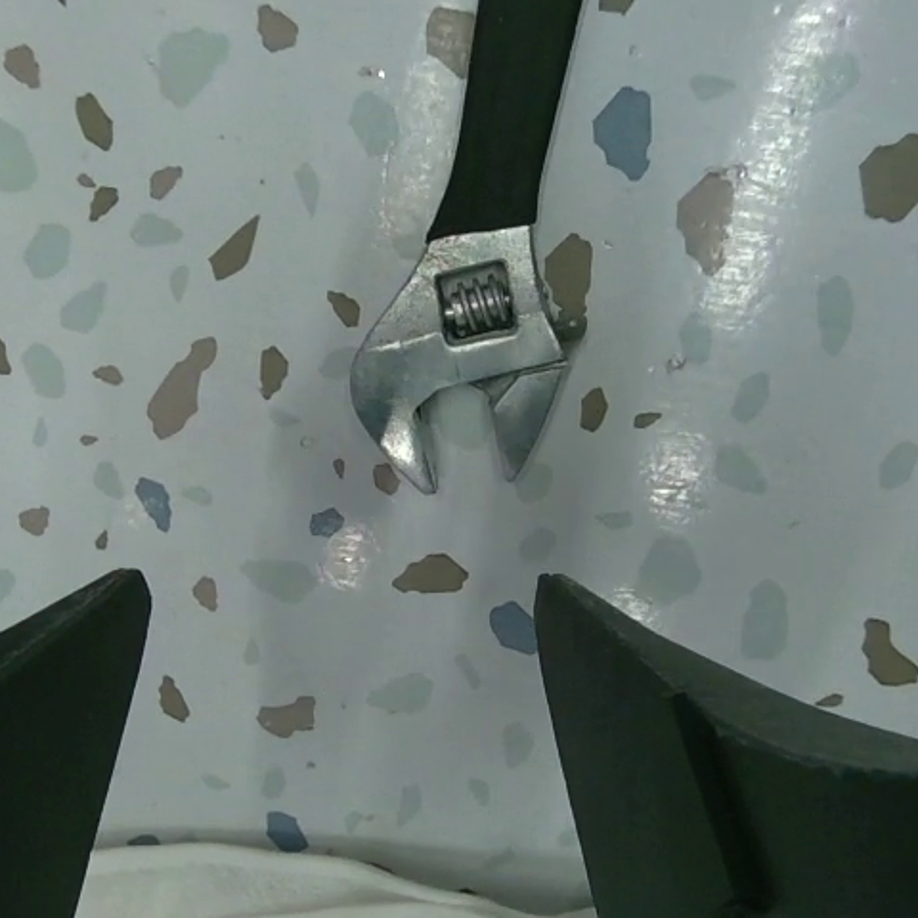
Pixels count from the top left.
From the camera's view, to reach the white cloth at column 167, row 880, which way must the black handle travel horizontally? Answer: Left
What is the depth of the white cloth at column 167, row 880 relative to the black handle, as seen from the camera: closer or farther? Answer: Farther
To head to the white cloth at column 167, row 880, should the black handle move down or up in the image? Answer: Down
